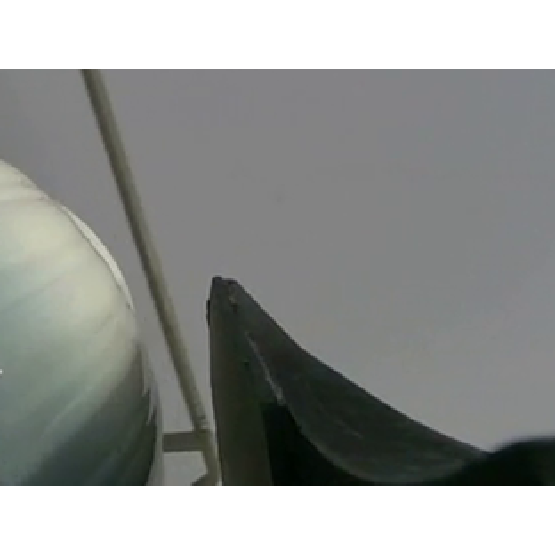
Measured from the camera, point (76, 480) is 10.2 cm away.
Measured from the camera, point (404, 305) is 39.7 cm away.
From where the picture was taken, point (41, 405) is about 9.8 cm away.
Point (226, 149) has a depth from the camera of 37.1 cm.
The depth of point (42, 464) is 9.6 cm.
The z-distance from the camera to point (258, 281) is 40.0 cm.
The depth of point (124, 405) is 11.5 cm.
